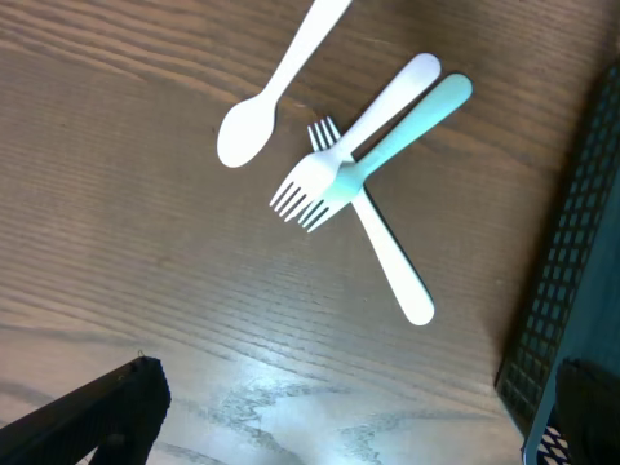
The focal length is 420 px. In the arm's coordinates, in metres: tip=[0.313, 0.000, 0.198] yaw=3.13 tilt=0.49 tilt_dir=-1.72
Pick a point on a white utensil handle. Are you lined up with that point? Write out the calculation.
White utensil handle: pixel (407, 284)
Going straight down, the gripper lands at: (334, 287)
Error right in the image ≈ 0.052 m
Error up in the image ≈ 0.002 m
Image right, in the arm's axes = (cos(yaw), sin(yaw)) = (cos(3.13), sin(3.13)) = (-1.000, 0.012)
Image up, in the arm's axes = (-sin(yaw), cos(yaw)) = (-0.012, -1.000)
Move = error right * image right + error up * image up = 0.052 * (-1.000, 0.012) + 0.002 * (-0.012, -1.000) = (-0.052, -0.001) m
Goal = tip + move = (0.313, 0.000) + (-0.052, -0.001) = (0.261, -0.001) m
Distance to move = sqrt((-0.052)^2 + (-0.001)^2) = 0.052 m
Lined up (within 0.02 m)? 0.052 >= 0.02, so no
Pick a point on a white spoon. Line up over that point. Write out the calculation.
White spoon: pixel (246, 129)
Going straight down, the gripper lands at: (334, 287)
Error right in the image ≈ -0.064 m
Error up in the image ≈ 0.110 m
Image right, in the arm's axes = (cos(yaw), sin(yaw)) = (cos(3.13), sin(3.13)) = (-1.000, 0.012)
Image up, in the arm's axes = (-sin(yaw), cos(yaw)) = (-0.012, -1.000)
Move = error right * image right + error up * image up = -0.064 * (-1.000, 0.012) + 0.110 * (-0.012, -1.000) = (0.063, -0.111) m
Goal = tip + move = (0.313, 0.000) + (0.063, -0.111) = (0.376, -0.111) m
Distance to move = sqrt(0.063^2 + (-0.111)^2) = 0.128 m
Lined up already (within 0.02 m)? 0.128 >= 0.02, so no
